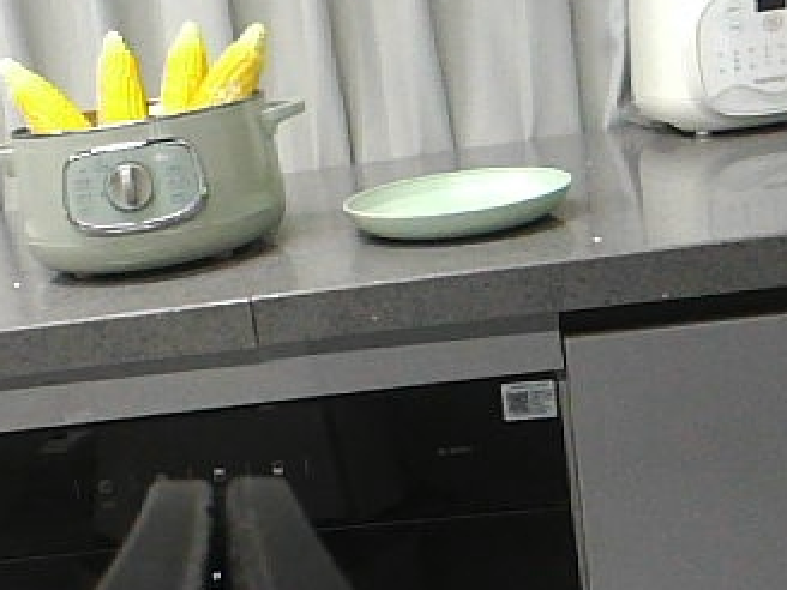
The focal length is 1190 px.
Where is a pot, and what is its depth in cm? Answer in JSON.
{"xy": [164, 188], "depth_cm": 99.6}
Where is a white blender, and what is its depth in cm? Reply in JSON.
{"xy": [735, 1], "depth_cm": 123.5}
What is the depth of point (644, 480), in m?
0.926
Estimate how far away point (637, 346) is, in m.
0.900
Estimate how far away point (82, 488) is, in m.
0.981
